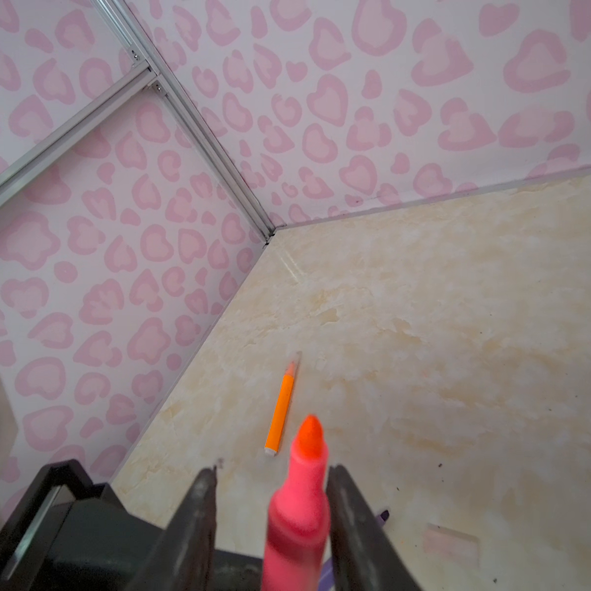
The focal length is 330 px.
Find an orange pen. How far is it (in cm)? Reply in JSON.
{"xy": [273, 440], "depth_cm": 39.8}
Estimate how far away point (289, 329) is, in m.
0.529
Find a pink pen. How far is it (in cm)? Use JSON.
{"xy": [299, 513], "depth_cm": 7.2}
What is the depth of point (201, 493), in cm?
8.1
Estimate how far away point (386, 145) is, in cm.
53.6
